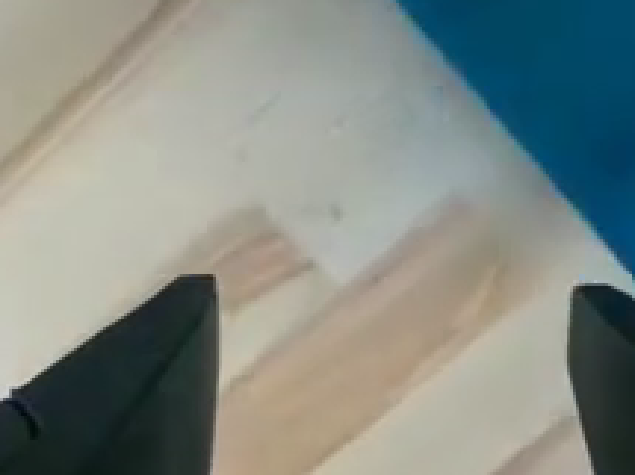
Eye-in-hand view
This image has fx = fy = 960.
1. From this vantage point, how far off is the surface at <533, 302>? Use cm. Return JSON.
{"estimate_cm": 31.7}
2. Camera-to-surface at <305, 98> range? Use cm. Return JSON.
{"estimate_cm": 28.6}
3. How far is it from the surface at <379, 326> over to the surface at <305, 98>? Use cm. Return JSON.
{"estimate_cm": 8.0}
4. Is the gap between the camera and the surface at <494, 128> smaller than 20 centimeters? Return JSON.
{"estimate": false}
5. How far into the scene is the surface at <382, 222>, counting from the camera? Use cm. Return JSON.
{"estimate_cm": 30.3}
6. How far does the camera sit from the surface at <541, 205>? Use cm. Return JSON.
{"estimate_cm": 30.5}
